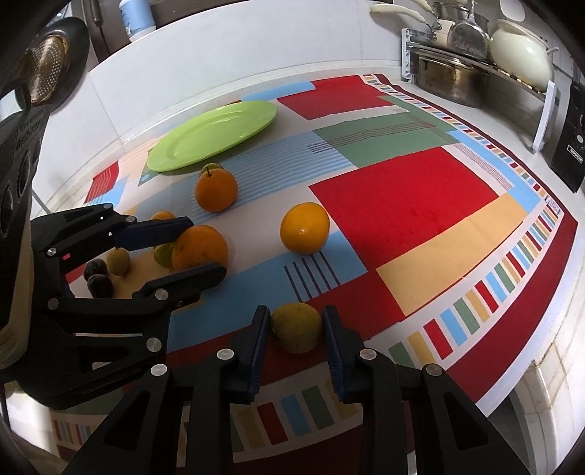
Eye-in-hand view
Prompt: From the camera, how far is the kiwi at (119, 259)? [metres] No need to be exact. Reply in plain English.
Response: The kiwi at (119, 259) lies at roughly 0.16 metres from the camera.

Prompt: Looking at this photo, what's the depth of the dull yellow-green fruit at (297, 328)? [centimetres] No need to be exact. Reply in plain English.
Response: The depth of the dull yellow-green fruit at (297, 328) is 10 centimetres.

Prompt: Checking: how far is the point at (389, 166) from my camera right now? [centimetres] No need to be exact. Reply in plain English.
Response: The estimated depth of the point at (389, 166) from the camera is 21 centimetres.

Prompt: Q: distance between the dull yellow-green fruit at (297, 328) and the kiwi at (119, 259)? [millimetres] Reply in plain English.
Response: The estimated distance from the kiwi at (119, 259) to the dull yellow-green fruit at (297, 328) is 179 millimetres.

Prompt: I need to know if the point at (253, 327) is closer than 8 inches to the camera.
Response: yes

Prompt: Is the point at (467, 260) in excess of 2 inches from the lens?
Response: yes

